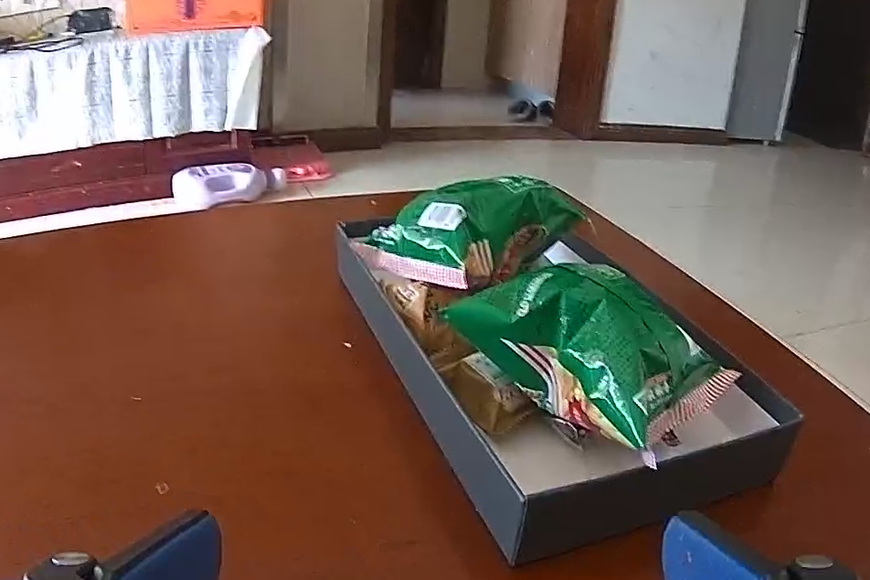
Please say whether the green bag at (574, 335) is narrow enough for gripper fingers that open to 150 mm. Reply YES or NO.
YES
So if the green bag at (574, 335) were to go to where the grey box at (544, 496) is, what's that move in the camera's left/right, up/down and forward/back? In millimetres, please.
left 19 mm, down 63 mm, back 44 mm
